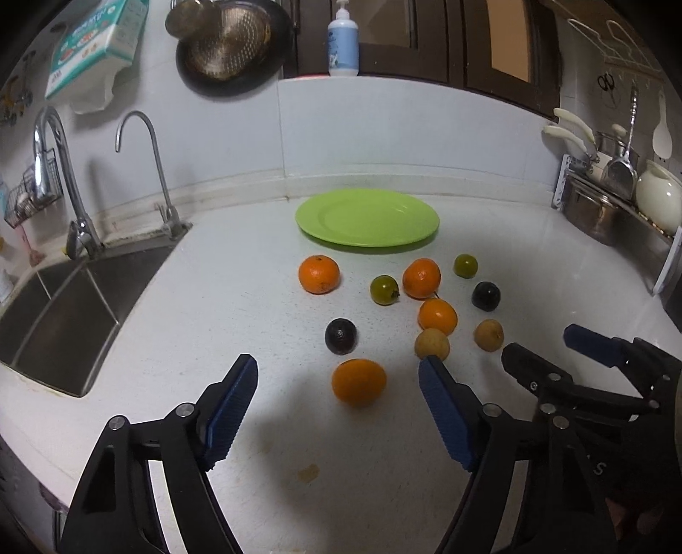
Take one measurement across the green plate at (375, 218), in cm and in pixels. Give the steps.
True size ≈ 21.8 cm
Edge pixels: (295, 214), (439, 220)
Size in the image = √((439 - 295)² + (220 - 214)²) = 144 px
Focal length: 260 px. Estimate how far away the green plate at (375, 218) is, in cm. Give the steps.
Distance from the camera = focal length × true size / size in the image = 260 × 21.8 / 144 = 39.4 cm
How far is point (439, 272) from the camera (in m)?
0.245
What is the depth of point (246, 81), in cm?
33.6
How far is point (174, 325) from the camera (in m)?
0.237
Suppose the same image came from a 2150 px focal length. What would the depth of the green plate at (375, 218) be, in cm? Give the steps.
Distance from the camera = focal length × true size / size in the image = 2150 × 21.8 / 144 = 325.5 cm
